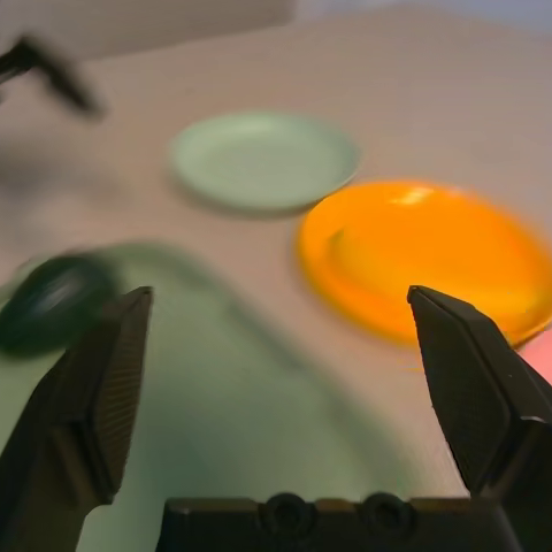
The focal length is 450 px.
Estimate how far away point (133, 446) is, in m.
0.249
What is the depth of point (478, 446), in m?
0.088
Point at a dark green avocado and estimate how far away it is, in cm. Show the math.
Location: (61, 298)
Edge pixels: (6, 353), (98, 261)
Apparent span = √((98 − 6)² + (353 − 261)²) = 130 px
True span ≈ 8.3 cm
Depth = focal length × true span / apparent span = 450 × 8.3 / 130 = 28.7 cm
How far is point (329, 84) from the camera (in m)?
0.624
